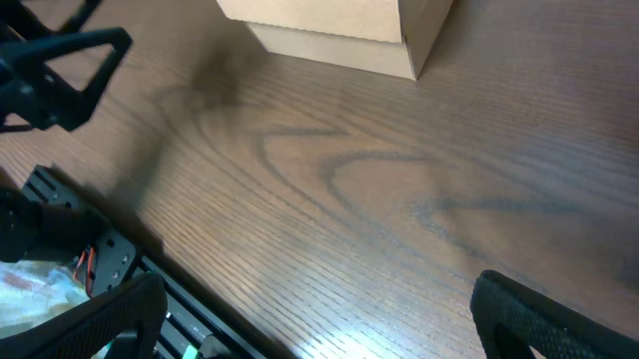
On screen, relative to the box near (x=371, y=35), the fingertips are lower.
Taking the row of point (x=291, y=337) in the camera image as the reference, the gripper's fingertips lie above it.
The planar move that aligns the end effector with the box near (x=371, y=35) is 4 centimetres right and 7 centimetres up.
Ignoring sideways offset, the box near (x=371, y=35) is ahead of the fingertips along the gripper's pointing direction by 21 centimetres.
